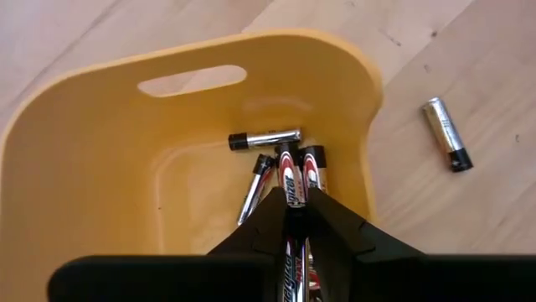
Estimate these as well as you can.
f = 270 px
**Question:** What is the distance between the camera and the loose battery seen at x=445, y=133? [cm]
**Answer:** Somewhere near 15.1 cm.

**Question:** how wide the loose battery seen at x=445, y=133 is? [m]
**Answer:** Around 0.011 m, I'd say.

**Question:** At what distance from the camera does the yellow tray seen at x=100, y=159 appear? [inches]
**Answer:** Its depth is about 5.5 in.

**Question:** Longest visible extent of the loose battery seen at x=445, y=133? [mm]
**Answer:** Somewhere around 44 mm.

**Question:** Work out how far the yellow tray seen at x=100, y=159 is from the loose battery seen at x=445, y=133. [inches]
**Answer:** Best guess: 7.4 in.

